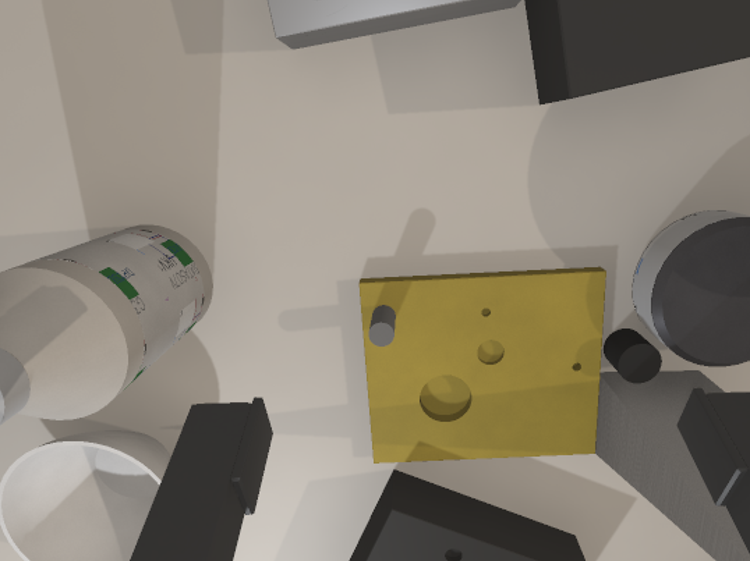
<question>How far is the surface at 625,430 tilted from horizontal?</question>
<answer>~90°</answer>
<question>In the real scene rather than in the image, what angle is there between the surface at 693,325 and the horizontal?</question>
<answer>~0°</answer>
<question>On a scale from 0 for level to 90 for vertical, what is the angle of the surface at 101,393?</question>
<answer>~54°</answer>
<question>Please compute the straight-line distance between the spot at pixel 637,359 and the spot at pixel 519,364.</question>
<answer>~6.7 cm</answer>
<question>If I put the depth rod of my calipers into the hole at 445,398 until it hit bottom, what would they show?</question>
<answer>~0.9 cm</answer>
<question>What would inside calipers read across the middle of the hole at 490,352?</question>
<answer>~1.6 cm</answer>
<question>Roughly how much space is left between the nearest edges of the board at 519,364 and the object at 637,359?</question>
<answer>~0.4 cm</answer>
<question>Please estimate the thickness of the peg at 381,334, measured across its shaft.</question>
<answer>~1.4 cm</answer>
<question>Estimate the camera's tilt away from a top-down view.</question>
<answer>~16°</answer>
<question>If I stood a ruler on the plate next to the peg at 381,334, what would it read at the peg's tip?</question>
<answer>~3.0 cm</answer>
